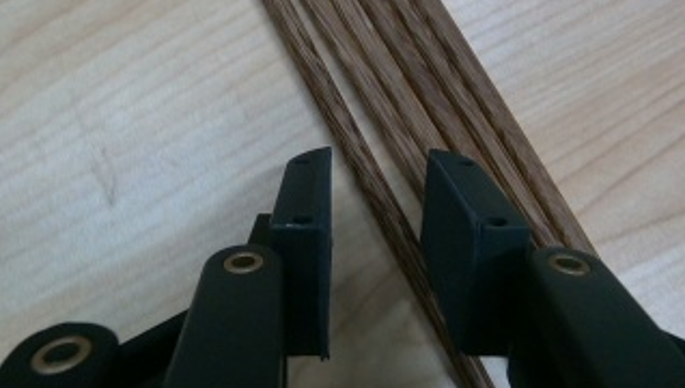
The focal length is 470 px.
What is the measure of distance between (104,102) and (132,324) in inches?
2.19

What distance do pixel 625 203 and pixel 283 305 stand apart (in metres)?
0.095

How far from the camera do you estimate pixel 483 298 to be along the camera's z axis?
7.6 cm

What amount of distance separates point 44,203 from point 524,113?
0.122 metres

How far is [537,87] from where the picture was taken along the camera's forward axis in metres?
0.124

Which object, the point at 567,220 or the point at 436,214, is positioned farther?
the point at 567,220

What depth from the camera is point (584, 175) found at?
11.9 cm

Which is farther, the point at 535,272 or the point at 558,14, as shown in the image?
the point at 558,14

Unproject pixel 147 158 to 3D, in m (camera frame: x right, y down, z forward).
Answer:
(-0.048, -0.009, 0.114)

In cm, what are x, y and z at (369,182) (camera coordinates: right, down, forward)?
(0.7, -0.3, 11.5)

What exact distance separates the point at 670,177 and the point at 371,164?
0.252 ft

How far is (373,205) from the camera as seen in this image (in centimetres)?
11.4

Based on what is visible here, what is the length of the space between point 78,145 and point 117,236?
2.6 centimetres

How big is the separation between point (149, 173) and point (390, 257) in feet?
0.203

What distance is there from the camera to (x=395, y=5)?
12.5 centimetres

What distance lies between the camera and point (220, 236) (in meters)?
0.110

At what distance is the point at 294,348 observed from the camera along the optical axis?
0.080 m

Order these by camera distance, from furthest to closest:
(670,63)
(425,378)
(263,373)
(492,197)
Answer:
(670,63) → (425,378) → (492,197) → (263,373)

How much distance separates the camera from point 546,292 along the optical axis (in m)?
0.065

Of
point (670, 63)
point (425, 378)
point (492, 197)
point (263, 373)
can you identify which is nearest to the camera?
point (263, 373)

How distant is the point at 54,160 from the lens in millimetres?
113

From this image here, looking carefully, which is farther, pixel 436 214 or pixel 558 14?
pixel 558 14

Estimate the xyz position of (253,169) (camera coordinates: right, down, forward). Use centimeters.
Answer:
(-2.2, -0.6, 11.5)
